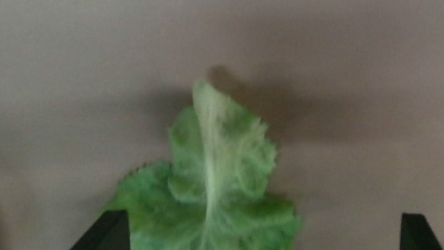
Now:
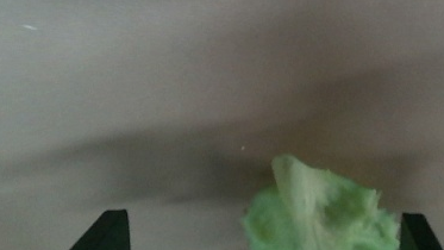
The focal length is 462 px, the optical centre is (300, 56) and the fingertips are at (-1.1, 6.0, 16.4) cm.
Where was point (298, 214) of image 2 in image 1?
[203, 122]
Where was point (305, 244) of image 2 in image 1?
[205, 146]
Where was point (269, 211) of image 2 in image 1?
[187, 124]
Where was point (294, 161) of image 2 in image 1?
[207, 83]
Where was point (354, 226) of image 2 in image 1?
[243, 143]
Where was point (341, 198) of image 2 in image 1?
[235, 118]
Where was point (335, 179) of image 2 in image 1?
[233, 104]
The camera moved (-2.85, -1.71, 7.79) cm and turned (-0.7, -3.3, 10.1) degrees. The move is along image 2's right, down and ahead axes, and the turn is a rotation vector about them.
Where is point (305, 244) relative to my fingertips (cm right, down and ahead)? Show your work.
In image 1: (205, 146)
Lens distortion: small
With the camera's turn undone = (205, 146) rotated by (0.7, 3.3, -10.1) degrees = (249, 152)
Shift in y = 152 - 244 = -92 px
Pixels from centre = 152 - 56 = 96 px
Depth = (focal length * move down - pixels from centre * move ahead) / shift = (462 * (-1.71) - 96 * 7.79) / (-92) = (-790.02 - 747.84) / (-92) = -1537.86 / (-92) = 16.7 cm
Right of the camera = (x - centre x) * depth / focal length = (305 - 300) * 16.7 / 462 = 0.2 cm
Down from the camera = (y - centre y) * depth / focal length = (244 - 56) * 16.7 / 462 = 6.8 cm
Offset = (right, down, depth) - fingertips = (0.2, 6.8, 16.7) - (-1.1, 6.0, 16.4) = (1.3, 0.8, 0.3) cm
Between the fingers? yes
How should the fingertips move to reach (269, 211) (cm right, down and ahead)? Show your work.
In image 1: (187, 124)
Lens distortion: small
With the camera's turn undone = (187, 124) rotated by (0.7, 3.3, -10.1) degrees = (228, 134)
Shift in y = 134 - 211 = -77 px
Pixels from centre = 134 - 56 = 78 px
Depth = (focal length * move down - pixels from centre * move ahead) / shift = (462 * (-1.71) - 78 * 7.79) / (-77) = (-790.02 - 607.62) / (-77) = -1397.64 / (-77) = 18.2 cm
Right of the camera = (x - centre x) * depth / focal length = (269 - 300) * 18.2 / 462 = -1.2 cm
Down from the camera = (y - centre y) * depth / focal length = (211 - 56) * 18.2 / 462 = 6.1 cm
Offset = (right, down, depth) - fingertips = (-1.2, 6.1, 18.2) - (-1.1, 6.0, 16.4) = (-0.1, 0.1, 1.8) cm
Between the fingers? no
